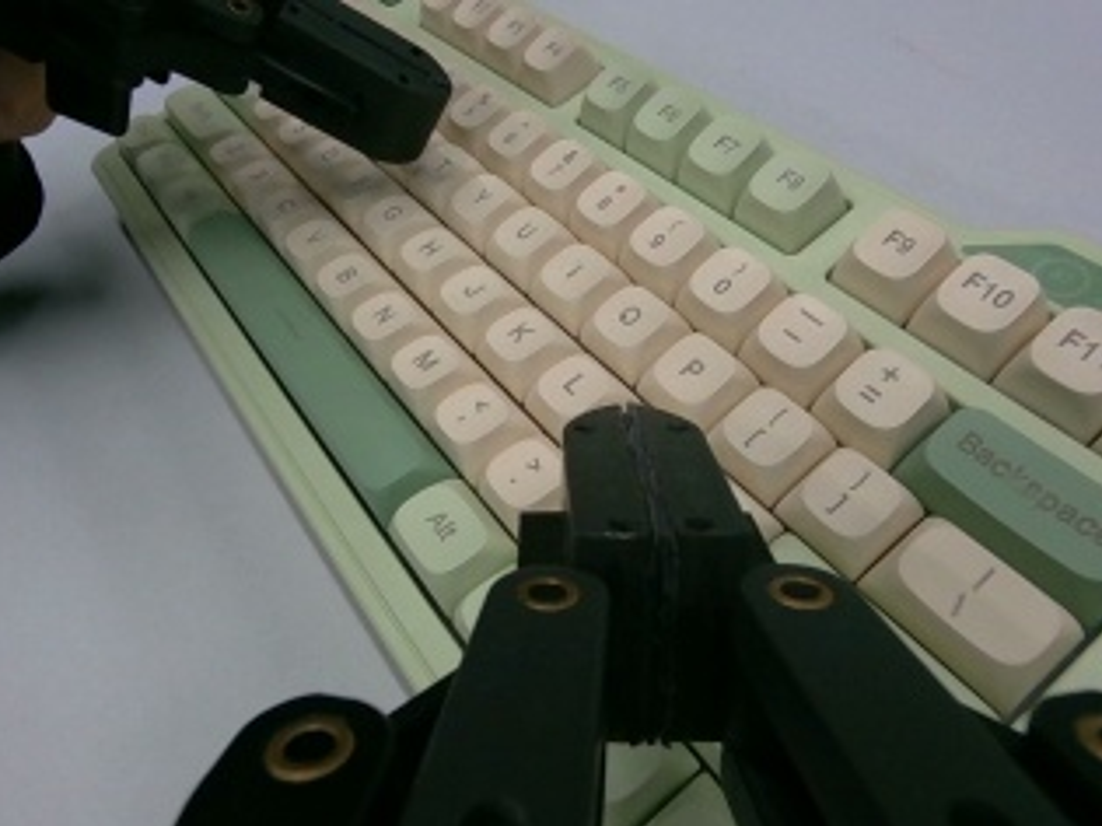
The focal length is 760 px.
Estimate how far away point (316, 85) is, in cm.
16.7
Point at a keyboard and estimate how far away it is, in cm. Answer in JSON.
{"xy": [998, 428], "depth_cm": 12.2}
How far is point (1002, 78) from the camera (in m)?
0.220
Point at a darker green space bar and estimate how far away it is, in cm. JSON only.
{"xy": [386, 456], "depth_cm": 15.0}
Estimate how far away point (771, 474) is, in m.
0.130
